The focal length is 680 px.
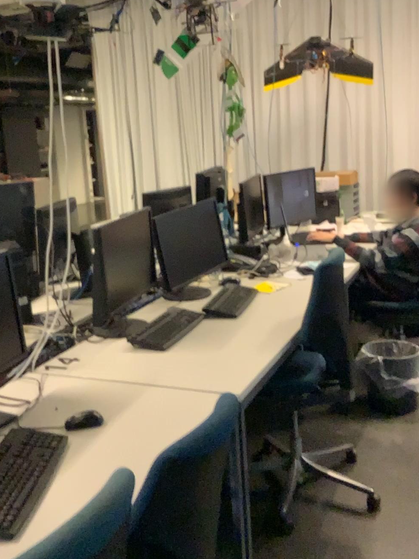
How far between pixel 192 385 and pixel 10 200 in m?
1.25

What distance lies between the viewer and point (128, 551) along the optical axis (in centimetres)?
152

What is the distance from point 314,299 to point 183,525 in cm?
138

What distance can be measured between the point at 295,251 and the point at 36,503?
274 cm

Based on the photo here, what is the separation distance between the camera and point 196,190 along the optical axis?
464 cm

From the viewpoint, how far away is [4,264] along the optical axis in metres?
2.16

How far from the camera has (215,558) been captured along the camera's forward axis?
7.47 feet

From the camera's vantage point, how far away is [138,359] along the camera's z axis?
2525 millimetres

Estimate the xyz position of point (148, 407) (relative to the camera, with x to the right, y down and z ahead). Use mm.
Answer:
(-188, 390, 2101)

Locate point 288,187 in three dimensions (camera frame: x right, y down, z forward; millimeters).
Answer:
(540, -629, 4652)

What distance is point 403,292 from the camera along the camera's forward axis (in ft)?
13.1

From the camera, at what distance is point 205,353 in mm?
2572

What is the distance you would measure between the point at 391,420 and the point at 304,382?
0.97 meters

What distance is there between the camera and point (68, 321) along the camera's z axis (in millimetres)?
2929

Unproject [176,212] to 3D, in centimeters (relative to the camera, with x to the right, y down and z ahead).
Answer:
(-16, -32, 330)

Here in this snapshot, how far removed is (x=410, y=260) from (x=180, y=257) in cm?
143

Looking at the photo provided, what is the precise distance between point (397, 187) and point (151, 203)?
1.56 meters

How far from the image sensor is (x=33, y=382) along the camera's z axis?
7.65 feet
